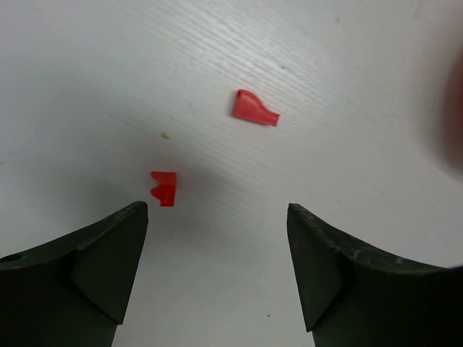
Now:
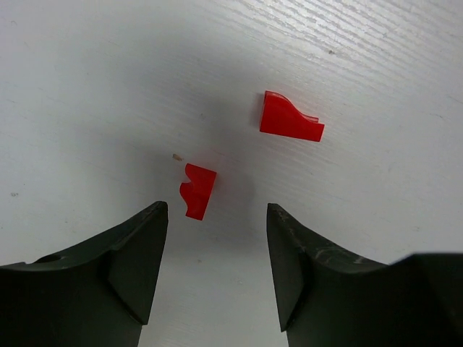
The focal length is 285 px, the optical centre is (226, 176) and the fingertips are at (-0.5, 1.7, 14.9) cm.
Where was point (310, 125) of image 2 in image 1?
[270, 114]
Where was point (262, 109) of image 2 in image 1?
[236, 101]
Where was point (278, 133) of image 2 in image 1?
[247, 118]
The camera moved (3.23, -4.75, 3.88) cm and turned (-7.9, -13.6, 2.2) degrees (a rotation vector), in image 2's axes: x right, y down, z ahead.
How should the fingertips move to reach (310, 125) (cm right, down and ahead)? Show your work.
Same point in image 1: (270, 114)
Lens distortion: small
With the camera's turn undone = (270, 114) rotated by (7.9, 13.6, -2.2) degrees = (343, 62)
Parallax in y = 62 − 125 = -63 px
Pixels from centre = 62 − 176 = -114 px
Depth = (focal length × move down − pixels from centre × move ahead) ÷ parallax = (285 × (-4.75) − (-114) × 3.88) ÷ (-63) = (-1353.75 − (-442.32)) ÷ (-63) = -911.43 ÷ (-63) = 14.5 cm
Right of the camera = (x − centre x) × depth ÷ focal length = (310 − 226) × 14.5 ÷ 285 = 4.3 cm
Down from the camera = (y − centre y) × depth ÷ focal length = (125 − 176) × 14.5 ÷ 285 = -2.6 cm
From the fingertips = (right, down, depth) − fingertips = (4.3, -2.6, 14.5) − (-0.5, 1.7, 14.9) = (4.8, -4.3, -0.4) cm
If I closed now, would that point be between the fingertips? no
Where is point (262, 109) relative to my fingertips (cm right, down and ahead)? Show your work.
Same point in image 1: (236, 101)
Lens distortion: small
With the camera's turn undone = (236, 101) rotated by (7.9, 13.6, -2.2) degrees = (304, 51)
Parallax in y = 51 − 109 = -58 px
Pixels from centre = 51 − 176 = -125 px
Depth = (focal length × move down − pixels from centre × move ahead) ÷ parallax = (285 × (-4.75) − (-125) × 3.88) ÷ (-58) = (-1353.75 − (-485)) ÷ (-58) = -868.75 ÷ (-58) = 15.0 cm
Right of the camera = (x − centre x) × depth ÷ focal length = (262 − 226) × 15.0 ÷ 285 = 1.9 cm
Down from the camera = (y − centre y) × depth ÷ focal length = (109 − 176) × 15.0 ÷ 285 = -3.5 cm
From the fingertips = (right, down, depth) − fingertips = (1.9, -3.5, 15.0) − (-0.5, 1.7, 14.9) = (2.4, -5.2, 0.1) cm
If I closed now, would that point be between the fingertips? no
